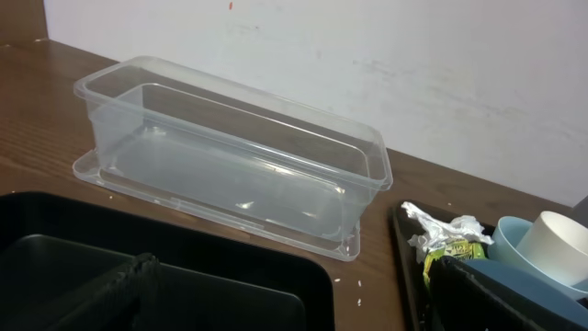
To push the white cup at (552, 245) away from the gripper, which side of it should your hand go on, left or right, as seen from the camera?
left
Is it true that the white cup at (552, 245) is anywhere but the right half of the image?
no
